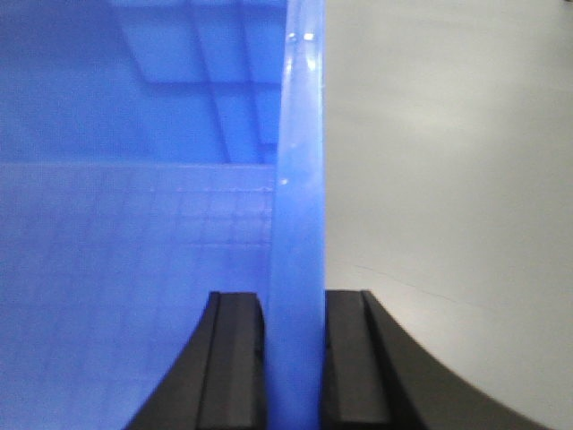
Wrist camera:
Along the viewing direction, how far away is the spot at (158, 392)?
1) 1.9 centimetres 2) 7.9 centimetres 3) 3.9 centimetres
2)

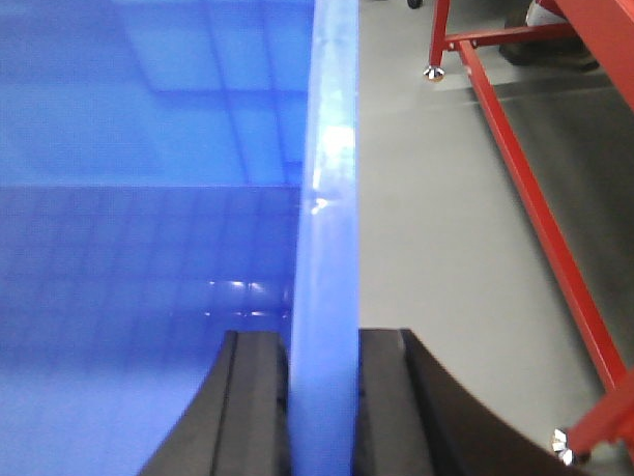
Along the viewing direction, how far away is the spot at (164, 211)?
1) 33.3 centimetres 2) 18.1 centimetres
1)

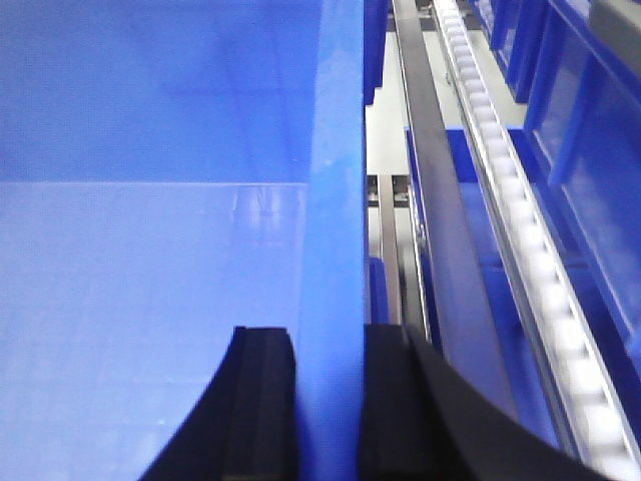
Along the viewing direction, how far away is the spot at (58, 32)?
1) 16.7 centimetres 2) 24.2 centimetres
2)

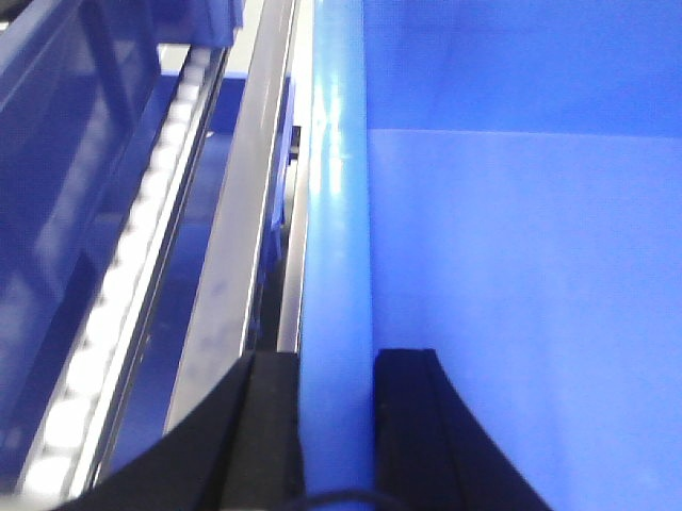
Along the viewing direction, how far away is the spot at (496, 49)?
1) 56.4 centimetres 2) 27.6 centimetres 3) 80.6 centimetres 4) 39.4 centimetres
2)

